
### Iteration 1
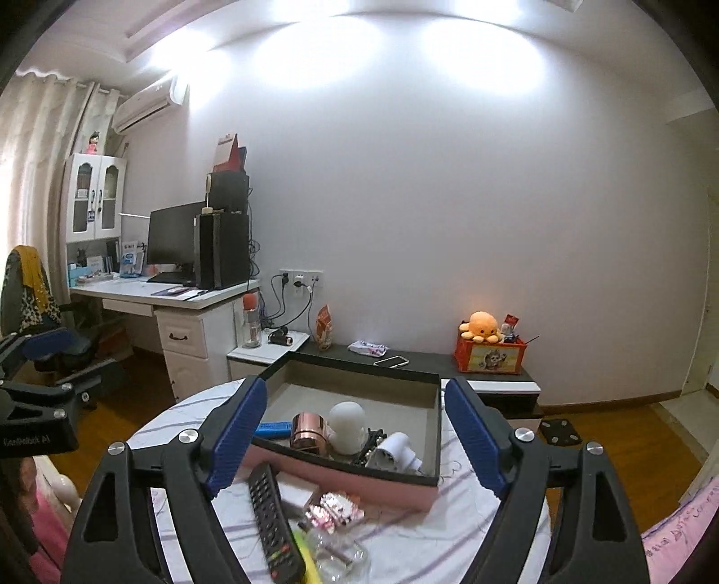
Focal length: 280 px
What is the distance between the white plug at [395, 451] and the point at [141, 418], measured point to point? 166.5 centimetres
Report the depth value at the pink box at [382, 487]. 23.2 centimetres
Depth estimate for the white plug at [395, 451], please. 26.3 centimetres

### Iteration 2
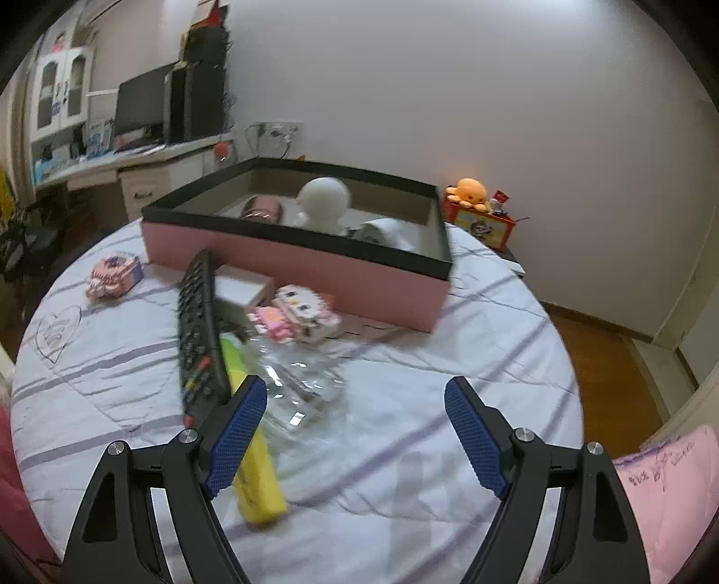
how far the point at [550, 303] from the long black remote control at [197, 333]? 193.7 centimetres
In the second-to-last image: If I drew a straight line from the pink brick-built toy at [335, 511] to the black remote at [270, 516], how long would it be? 6.2 centimetres
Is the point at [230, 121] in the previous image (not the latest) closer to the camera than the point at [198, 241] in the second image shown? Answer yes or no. No
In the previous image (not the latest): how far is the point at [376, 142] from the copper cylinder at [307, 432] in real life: 133.4 centimetres
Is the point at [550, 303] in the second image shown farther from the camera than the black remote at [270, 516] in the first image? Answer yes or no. Yes
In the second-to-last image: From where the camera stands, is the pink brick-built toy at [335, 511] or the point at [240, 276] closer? The pink brick-built toy at [335, 511]
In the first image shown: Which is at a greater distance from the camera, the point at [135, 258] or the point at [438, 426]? The point at [135, 258]
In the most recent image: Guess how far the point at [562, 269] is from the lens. 133.8 centimetres
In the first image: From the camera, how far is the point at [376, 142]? 120.3 centimetres
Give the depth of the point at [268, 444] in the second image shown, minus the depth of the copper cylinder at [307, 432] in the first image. -18.6 centimetres
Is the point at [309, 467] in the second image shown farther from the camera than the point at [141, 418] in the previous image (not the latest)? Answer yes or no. No
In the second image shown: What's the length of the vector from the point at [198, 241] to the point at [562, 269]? 181.8 centimetres
